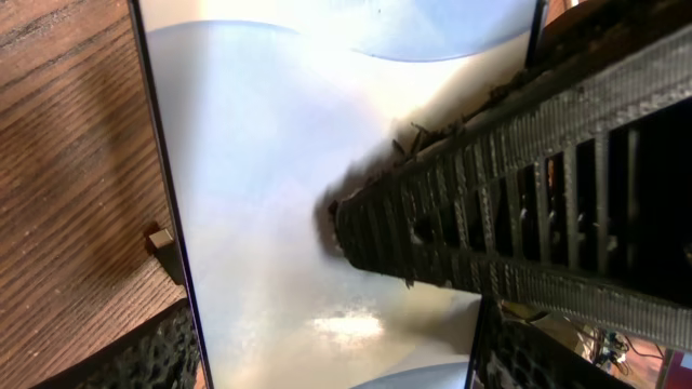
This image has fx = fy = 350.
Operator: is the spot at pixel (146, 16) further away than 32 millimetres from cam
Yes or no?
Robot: yes
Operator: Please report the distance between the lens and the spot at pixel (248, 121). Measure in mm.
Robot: 70 millimetres
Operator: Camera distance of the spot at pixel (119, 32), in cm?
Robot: 13.0 centimetres
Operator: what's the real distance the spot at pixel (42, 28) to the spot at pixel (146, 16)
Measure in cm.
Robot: 9.0 centimetres
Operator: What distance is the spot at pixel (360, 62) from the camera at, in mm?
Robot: 69 millimetres
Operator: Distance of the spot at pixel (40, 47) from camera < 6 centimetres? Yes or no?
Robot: no
